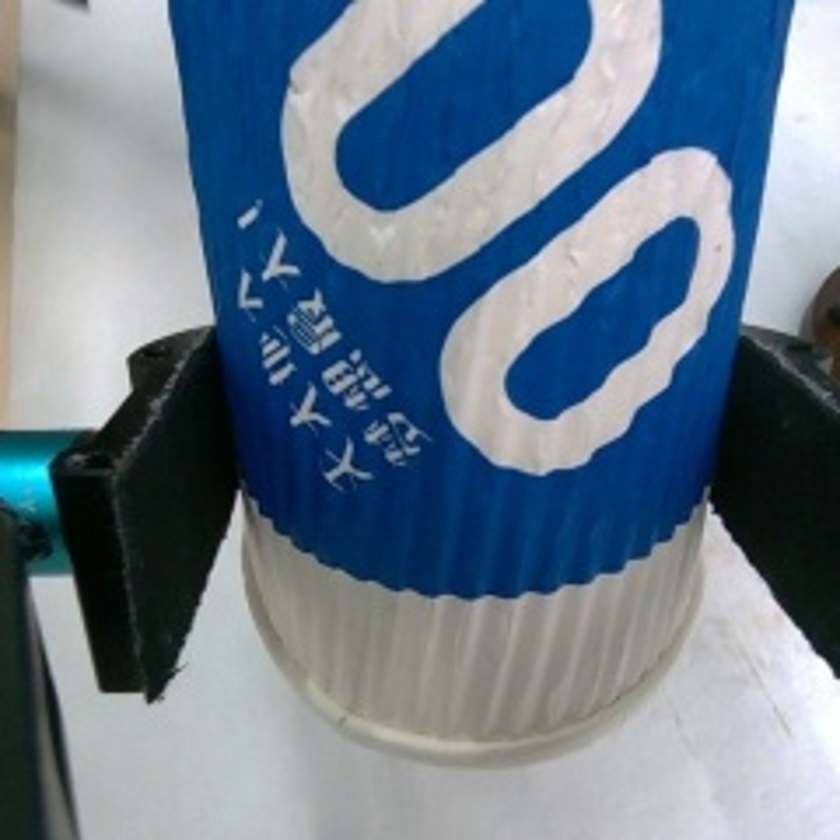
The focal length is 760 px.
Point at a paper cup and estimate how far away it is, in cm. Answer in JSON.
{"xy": [477, 166], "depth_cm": 6.9}
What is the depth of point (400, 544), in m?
0.088
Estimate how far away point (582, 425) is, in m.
0.082
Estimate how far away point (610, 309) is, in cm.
7.6
